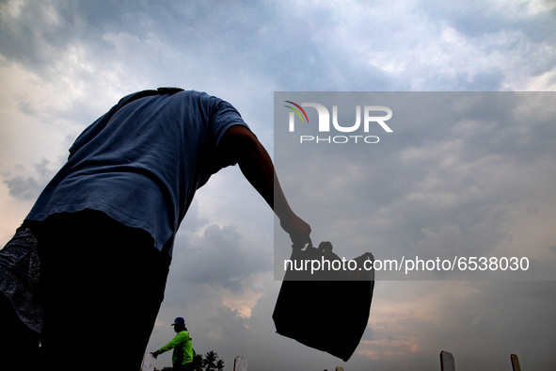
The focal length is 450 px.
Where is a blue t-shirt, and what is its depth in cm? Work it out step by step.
Position in the image: (142, 162)
Edge pixels: (27, 218), (236, 111)
Size in pixels = sqrt((236 - 27)^2 + (218 - 111)^2) = 235 px
Actual size ≈ 65.3 cm
Distance = focal length * actual size / size in pixels = 450 * 65.3 / 235 = 125.0 cm
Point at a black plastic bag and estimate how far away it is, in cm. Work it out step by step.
Position in the image: (325, 301)
Edge pixels: (323, 350), (328, 242)
Size in pixels = sqrt((328 - 323)^2 + (350 - 242)^2) = 108 px
Actual size ≈ 45.6 cm
Distance = focal length * actual size / size in pixels = 450 * 45.6 / 108 = 190.0 cm
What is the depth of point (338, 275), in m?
1.920
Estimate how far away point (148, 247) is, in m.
1.105
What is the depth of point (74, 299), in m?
1.025
